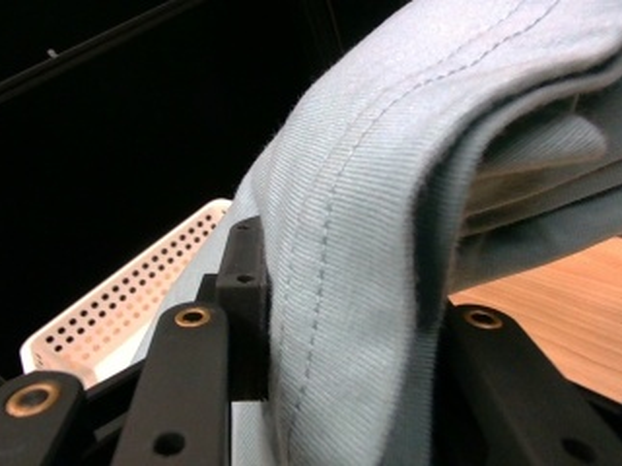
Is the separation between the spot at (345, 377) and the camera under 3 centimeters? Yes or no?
no
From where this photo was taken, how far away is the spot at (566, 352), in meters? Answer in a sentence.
From where the picture was taken, the spot at (566, 352) is about 0.339 meters away.
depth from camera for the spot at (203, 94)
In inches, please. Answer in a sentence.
From the lens, the spot at (203, 94) is about 47.5 inches away.
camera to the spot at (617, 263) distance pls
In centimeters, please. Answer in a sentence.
From where the picture was taken, the spot at (617, 263) is about 39.1 centimeters away.
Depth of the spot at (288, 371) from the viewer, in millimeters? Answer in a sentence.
In this image, the depth of the spot at (288, 371) is roughly 74 millimeters.
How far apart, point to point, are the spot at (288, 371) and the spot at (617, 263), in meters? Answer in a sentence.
The segment joining the spot at (288, 371) and the spot at (617, 263) has a length of 0.415 meters.
